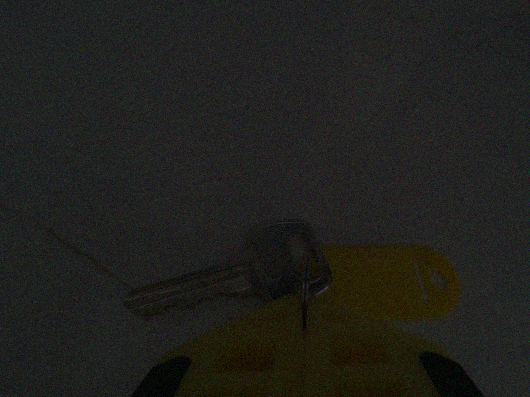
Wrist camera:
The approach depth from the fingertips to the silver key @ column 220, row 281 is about 0.7 cm.
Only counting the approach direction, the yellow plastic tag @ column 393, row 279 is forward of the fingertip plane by 1.5 cm.
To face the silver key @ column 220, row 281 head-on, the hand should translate 2.3 cm left and 0.5 cm up.
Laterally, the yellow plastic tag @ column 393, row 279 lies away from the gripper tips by 2.6 cm right.
